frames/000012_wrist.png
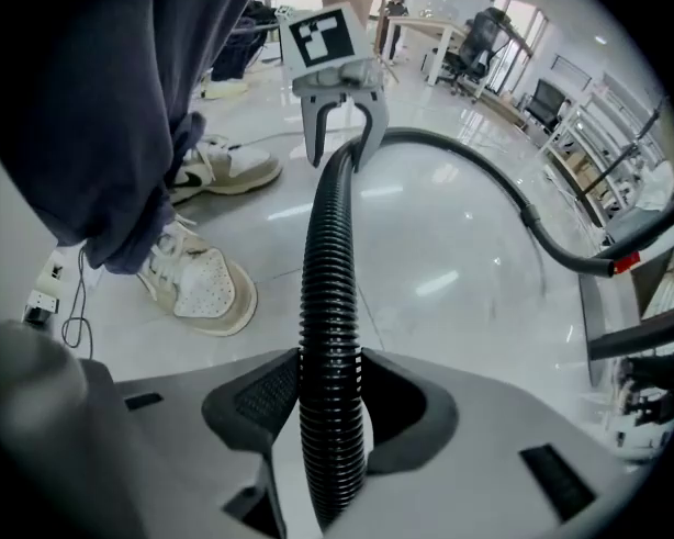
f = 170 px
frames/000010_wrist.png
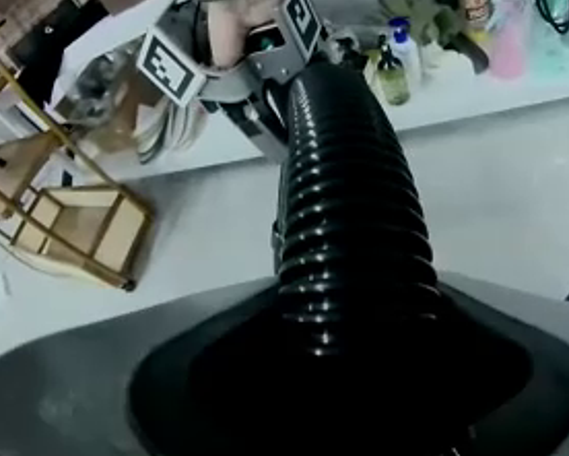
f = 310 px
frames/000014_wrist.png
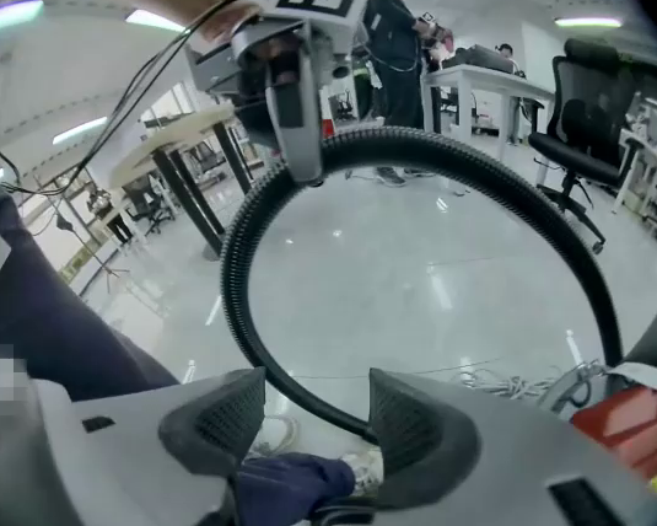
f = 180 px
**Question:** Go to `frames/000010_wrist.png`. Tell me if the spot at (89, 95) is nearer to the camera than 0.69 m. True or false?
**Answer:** false

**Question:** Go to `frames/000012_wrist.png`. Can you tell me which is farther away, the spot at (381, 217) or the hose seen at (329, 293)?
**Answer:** My answer is the spot at (381, 217).

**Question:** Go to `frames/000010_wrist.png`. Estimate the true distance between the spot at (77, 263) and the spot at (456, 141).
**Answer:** My estimate is 1.122 m.

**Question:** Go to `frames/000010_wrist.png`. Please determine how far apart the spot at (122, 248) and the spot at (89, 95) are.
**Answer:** It's about 0.491 m.

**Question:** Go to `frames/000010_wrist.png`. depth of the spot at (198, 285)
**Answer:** Its depth is about 0.932 m.

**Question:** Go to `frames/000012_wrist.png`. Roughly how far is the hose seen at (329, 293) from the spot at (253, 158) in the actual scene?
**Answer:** It's about 0.261 m.

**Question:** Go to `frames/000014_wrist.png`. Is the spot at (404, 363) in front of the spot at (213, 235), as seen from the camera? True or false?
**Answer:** true

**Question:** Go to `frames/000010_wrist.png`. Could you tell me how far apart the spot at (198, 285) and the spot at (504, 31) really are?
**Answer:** Roughly 1.006 m.

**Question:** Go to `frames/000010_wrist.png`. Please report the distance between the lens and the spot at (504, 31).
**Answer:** About 0.451 m.

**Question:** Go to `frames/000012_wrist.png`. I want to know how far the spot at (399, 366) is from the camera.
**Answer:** It's 0.076 m away.

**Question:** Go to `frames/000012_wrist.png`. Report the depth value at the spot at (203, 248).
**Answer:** The spot at (203, 248) sits about 0.150 m away.

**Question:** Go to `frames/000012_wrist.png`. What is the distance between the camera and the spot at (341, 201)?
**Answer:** Close to 0.121 m.

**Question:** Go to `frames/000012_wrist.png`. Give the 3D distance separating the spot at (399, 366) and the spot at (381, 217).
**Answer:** Around 0.209 m.

